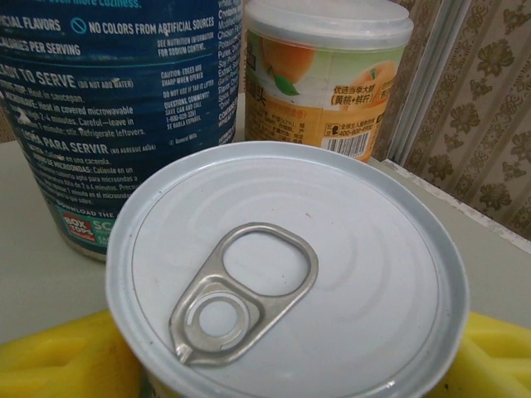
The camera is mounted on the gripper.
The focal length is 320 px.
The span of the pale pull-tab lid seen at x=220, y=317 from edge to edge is 1.8 cm.
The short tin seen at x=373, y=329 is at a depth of 5.8 cm.
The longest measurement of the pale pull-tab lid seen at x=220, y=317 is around 3.3 cm.
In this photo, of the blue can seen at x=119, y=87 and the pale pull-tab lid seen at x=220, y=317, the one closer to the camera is the pale pull-tab lid.
